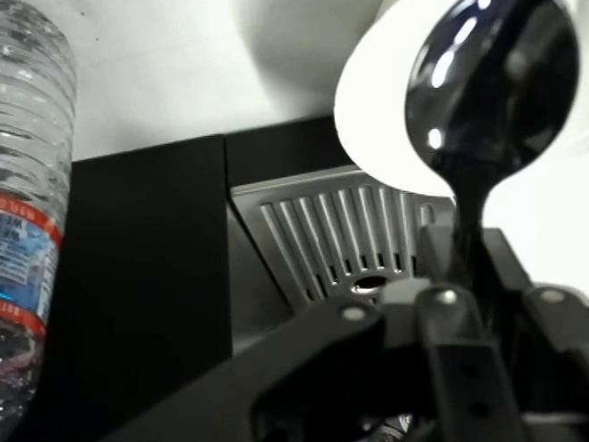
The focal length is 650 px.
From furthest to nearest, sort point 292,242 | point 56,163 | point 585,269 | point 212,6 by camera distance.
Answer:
1. point 585,269
2. point 292,242
3. point 212,6
4. point 56,163

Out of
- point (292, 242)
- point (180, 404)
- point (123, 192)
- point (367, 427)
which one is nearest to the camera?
point (180, 404)

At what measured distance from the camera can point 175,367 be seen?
285 mm

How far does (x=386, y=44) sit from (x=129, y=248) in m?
0.16

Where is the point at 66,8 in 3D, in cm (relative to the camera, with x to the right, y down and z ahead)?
(-9.3, -8.7, 27.3)

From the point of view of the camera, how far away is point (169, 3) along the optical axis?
273 mm

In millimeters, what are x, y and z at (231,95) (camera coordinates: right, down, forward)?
(-31, -62, 324)

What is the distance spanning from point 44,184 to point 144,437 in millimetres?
166

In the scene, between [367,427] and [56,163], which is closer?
[367,427]

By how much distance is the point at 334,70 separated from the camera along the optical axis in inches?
12.40

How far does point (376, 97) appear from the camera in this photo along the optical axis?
26.5 centimetres

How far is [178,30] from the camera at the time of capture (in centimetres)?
28.7

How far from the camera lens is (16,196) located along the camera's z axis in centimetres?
22.4

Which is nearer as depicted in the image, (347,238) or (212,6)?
(212,6)

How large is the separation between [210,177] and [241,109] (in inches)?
1.49

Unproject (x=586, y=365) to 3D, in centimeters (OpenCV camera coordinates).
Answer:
(4.4, 2.2, 9.6)

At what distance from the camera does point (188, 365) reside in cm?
28.4

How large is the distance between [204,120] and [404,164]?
0.11m

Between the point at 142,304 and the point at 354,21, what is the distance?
0.525 ft

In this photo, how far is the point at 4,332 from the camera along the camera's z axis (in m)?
0.20

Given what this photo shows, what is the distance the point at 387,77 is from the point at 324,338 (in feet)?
0.55

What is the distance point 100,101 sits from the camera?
32.1 cm

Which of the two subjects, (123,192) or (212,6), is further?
(123,192)
